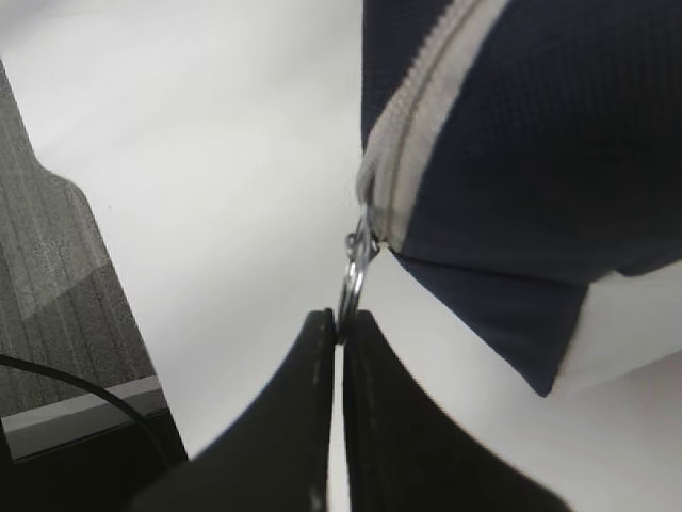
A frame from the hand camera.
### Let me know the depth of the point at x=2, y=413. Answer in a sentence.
Looking through the camera, the point at x=2, y=413 is about 1.188 m away.

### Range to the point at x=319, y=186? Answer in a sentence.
Along the camera's viewing axis, the point at x=319, y=186 is 0.319 m out.

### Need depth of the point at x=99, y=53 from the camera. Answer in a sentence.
Relative to the camera, the point at x=99, y=53 sits at a depth of 0.408 m.

